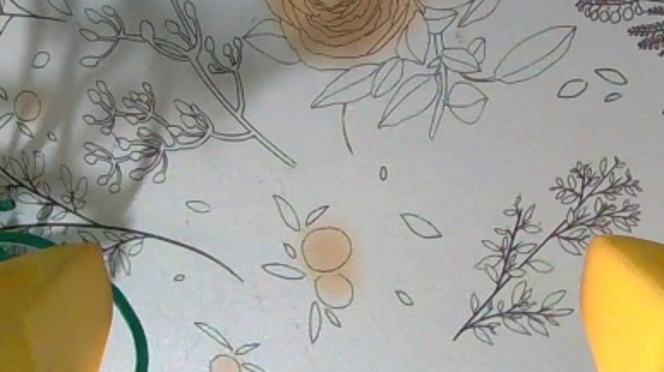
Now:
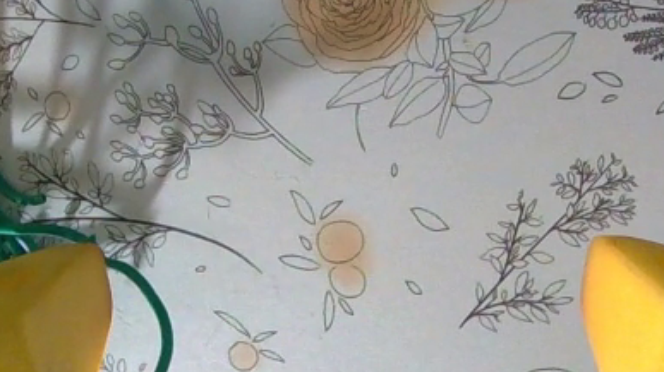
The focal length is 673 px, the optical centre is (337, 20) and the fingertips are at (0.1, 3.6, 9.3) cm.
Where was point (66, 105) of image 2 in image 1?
[36, 105]
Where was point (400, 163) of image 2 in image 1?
[390, 166]
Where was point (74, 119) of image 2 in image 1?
[45, 119]
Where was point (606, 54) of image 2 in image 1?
[609, 49]
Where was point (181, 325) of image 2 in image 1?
[158, 337]
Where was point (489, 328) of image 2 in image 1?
[485, 341]
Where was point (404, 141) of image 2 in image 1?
[393, 143]
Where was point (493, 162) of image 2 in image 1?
[488, 164]
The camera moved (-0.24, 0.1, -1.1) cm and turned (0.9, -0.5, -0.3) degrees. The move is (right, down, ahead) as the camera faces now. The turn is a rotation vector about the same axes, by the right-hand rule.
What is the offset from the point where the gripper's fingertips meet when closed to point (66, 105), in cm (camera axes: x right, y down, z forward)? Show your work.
Same point in image 1: (36, 105)
Lens distortion: small
With the camera's turn undone = (36, 105) rotated by (-0.9, 0.5, 0.3) degrees = (42, 114)
Disparity in x = 42 - 66 = -24 px
Pixels from centre = 42 - 337 = -295 px
Depth = (focal length × move right - pixels from centre × move ahead) / disparity = (673 × (-0.24) - (-295) × (-1.1)) / (-24) = (-161.52 - 324.5) / (-24) = -486.02 / (-24) = 20.3 cm
Right of the camera = (x - centre x) × depth / focal length = (66 - 337) × 20.3 / 673 = -8.2 cm
Down from the camera = (y - centre y) × depth / focal length = (105 - 20) × 20.3 / 673 = 2.6 cm
Offset = (right, down, depth) - fingertips = (-8.2, 2.6, 20.3) - (0.1, 3.6, 9.3) = (-8.3, -1.0, 11.0) cm
Would the fingertips close on that exact spot? no
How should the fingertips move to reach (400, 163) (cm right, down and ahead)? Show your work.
Same point in image 1: (390, 166)
Lens distortion: small
With the camera's turn undone = (390, 166) rotated by (-0.9, 0.5, 0.3) degrees = (395, 178)
Disparity in y = 178 - 163 = 15 px
Pixels from centre = 178 - 20 = 158 px
Depth = (focal length × move down - pixels from centre × move ahead) / disparity = (673 × 0.1 - 158 × (-1.1)) / 15 = (67.3 - (-173.8)) / 15 = 241.1 / 15 = 16.1 cm
Right of the camera = (x - centre x) × depth / focal length = (400 - 337) × 16.1 / 673 = 1.5 cm
Down from the camera = (y - centre y) × depth / focal length = (163 - 20) × 16.1 / 673 = 3.4 cm
Offset = (right, down, depth) - fingertips = (1.5, 3.4, 16.1) - (0.1, 3.6, 9.3) = (1.4, -0.2, 6.8) cm
Would the fingertips close on that exact spot? no
